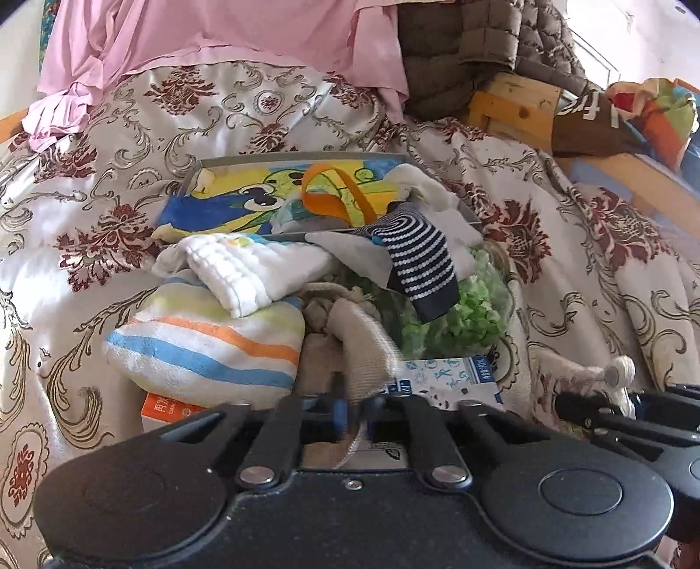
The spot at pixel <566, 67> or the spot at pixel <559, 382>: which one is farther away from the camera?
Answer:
spot at pixel <566, 67>
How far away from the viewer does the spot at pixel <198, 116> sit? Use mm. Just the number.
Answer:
479
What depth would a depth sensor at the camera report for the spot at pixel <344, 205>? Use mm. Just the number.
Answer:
332
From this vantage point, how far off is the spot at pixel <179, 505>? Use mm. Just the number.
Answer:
45
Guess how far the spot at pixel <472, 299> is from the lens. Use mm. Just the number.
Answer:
246
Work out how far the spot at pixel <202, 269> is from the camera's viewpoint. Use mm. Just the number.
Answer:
198
